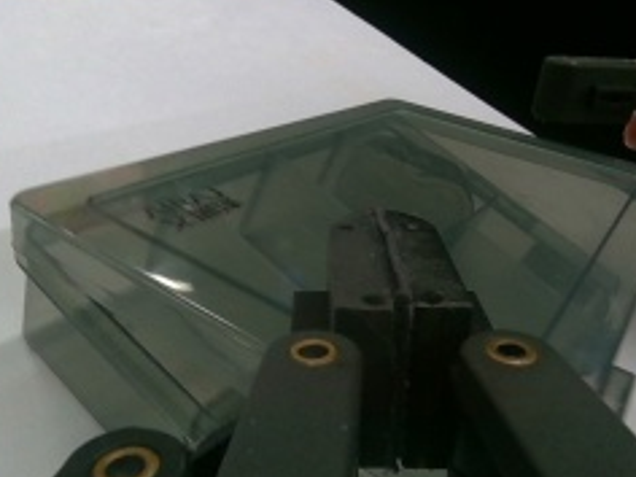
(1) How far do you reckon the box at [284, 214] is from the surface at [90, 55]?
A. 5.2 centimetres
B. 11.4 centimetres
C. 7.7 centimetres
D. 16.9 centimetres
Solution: D.
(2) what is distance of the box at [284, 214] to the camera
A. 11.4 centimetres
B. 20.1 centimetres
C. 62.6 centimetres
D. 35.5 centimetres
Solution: B.
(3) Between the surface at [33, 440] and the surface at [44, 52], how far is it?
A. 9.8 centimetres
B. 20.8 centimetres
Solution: B.
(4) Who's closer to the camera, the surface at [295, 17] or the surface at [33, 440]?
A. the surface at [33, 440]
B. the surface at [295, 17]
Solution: A.
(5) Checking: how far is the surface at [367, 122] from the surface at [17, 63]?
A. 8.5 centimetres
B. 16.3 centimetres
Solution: B.
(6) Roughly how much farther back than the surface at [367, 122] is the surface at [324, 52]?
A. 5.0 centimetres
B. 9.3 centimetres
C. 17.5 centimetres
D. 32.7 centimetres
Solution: C.
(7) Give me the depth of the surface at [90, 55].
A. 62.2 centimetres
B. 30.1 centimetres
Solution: B.
